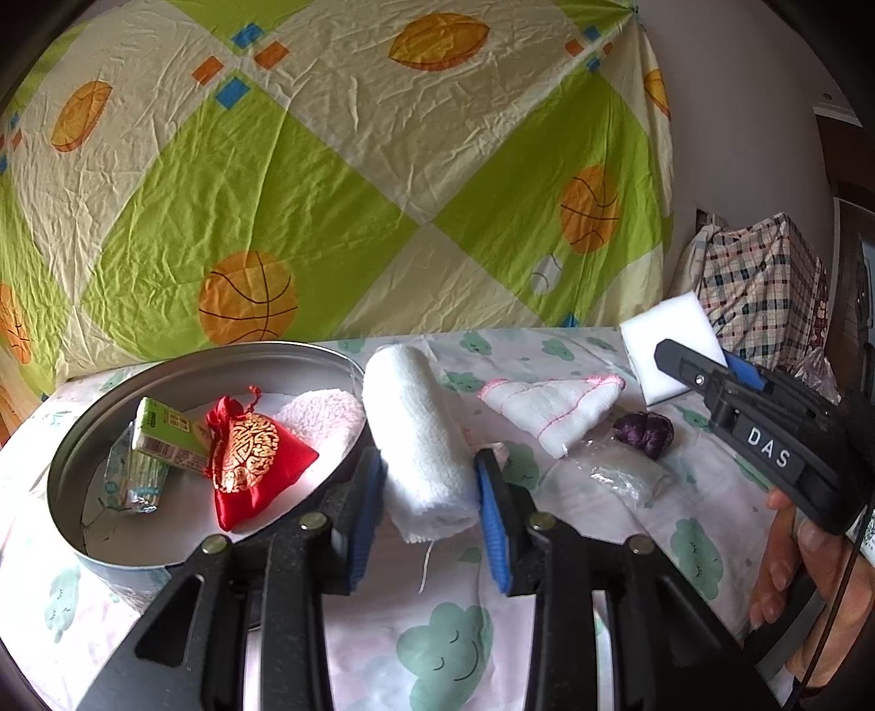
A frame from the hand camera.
<question>Is the rolled white towel @ (419,427) to the left or right of the red pouch @ (252,460) in the image?</question>
<answer>right</answer>
<question>Taking the rolled white towel @ (419,427) as the reference point, is the green carton @ (164,432) to the right or to the left in the picture?</question>
<answer>left</answer>
<question>With fingers that open to 0.05 m, is the rolled white towel @ (419,427) too wide for the gripper to close around it?</question>
<answer>no</answer>
<question>Toward the green carton @ (164,432): must the purple scrunchie @ (646,432) shift left or right in the frame?</question>
<answer>left</answer>
<question>Look at the purple scrunchie @ (646,432): is the fluffy white cloth @ (323,419) to its left or its right in the photo?</question>
<answer>left</answer>
